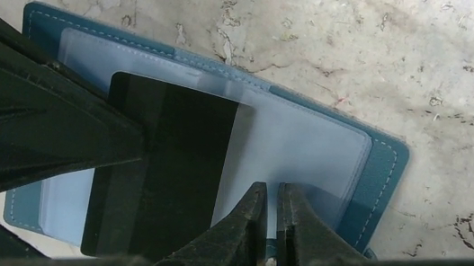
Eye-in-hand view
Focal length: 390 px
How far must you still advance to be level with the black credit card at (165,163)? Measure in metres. Roughly 0.012 m.
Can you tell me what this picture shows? Dark gripper parts reach over a flat black rectangle lying on a pale blue panel with a stitched teal border, on a mottled pale surface.
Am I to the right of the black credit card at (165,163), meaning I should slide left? Yes.
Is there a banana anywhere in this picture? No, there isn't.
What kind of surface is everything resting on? It is a pale, mottled surface that looks like worn stone or marble.
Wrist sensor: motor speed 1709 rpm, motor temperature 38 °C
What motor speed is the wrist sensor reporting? 1709 rpm
